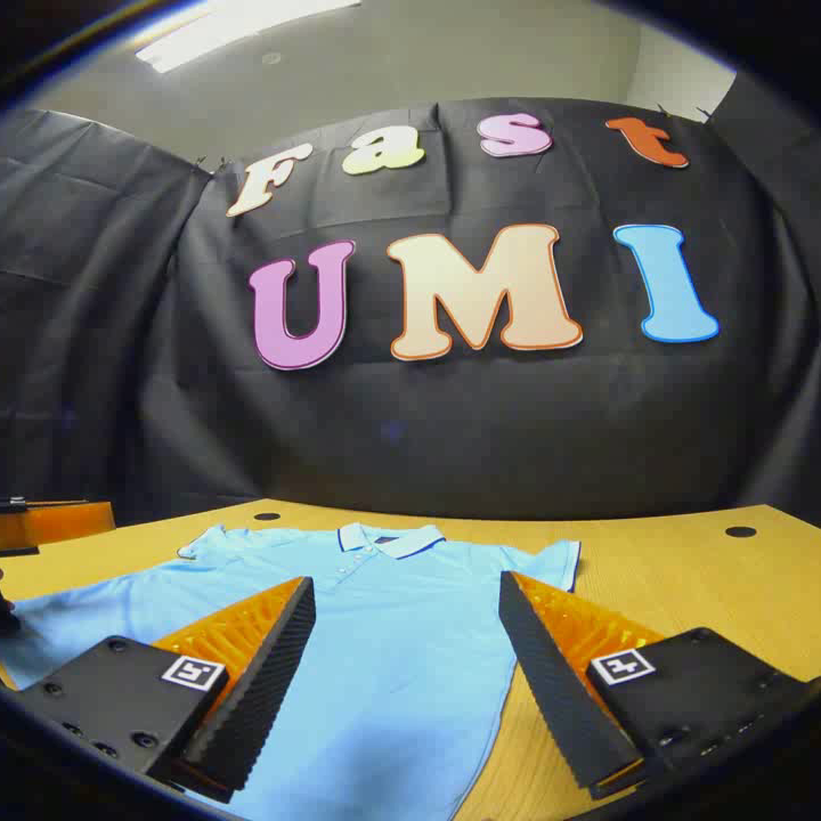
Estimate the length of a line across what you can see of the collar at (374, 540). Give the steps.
Physical span ≈ 14.9 cm
Edges: (338, 539), (438, 542)
Apparent span = √((438 - 338)² + (542 - 539)²) = 100 px
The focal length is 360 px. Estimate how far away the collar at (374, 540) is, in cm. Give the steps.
Depth = focal length × physical span / apparent span = 360 × 14.9 / 100 = 53.6 cm
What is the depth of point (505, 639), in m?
0.24
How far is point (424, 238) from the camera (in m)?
0.68
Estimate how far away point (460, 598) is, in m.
0.33
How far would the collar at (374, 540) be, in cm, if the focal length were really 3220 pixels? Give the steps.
Depth = focal length × physical span / apparent span = 3220 × 14.9 / 100 = 479.8 cm
